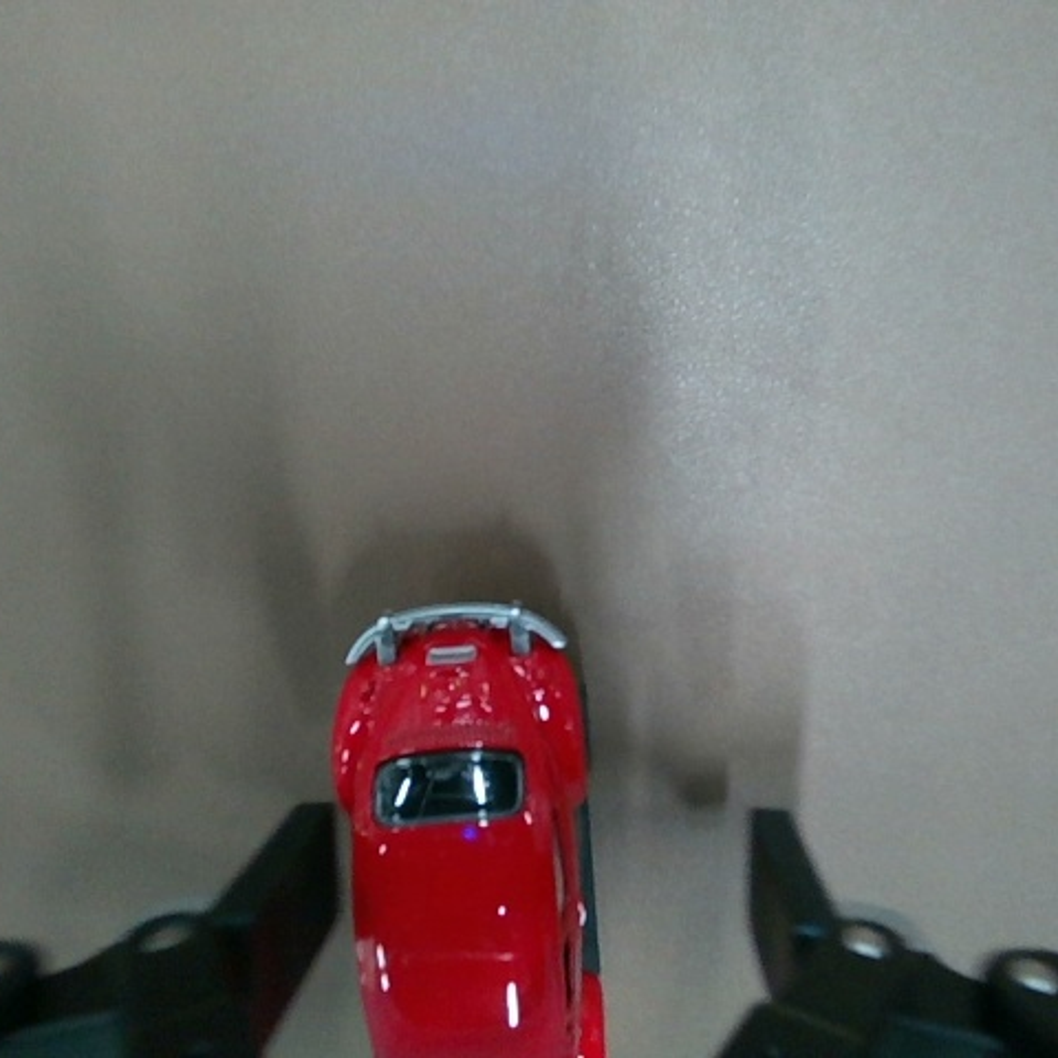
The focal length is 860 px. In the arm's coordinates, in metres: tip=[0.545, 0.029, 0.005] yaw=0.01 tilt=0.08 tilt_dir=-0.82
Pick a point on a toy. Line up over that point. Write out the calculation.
Toy: at (466, 849)
Where the gripper would land: (551, 842)
Gap right in the image ≈ -0.012 m
Gap up in the image ≈ 0.017 m
Image right, in the arm's axes = (cos(yaw), sin(yaw)) = (cos(0.01), sin(0.01)) = (1.000, 0.010)
Image up, in the arm's axes = (-sin(yaw), cos(yaw)) = (-0.010, 1.000)
Move = gap right × image right + gap up × image up = -0.012 × (1.000, 0.010) + 0.017 × (-0.010, 1.000) = (-0.012, 0.017) m
Goal = tip + move = (0.545, 0.029) + (-0.012, 0.017) = (0.533, 0.046) m
Length of the move = √((-0.012)² + 0.017²) = 0.021 m
Lined up before the move (within 0.02 m)? 0.021 ≥ 0.02, so no
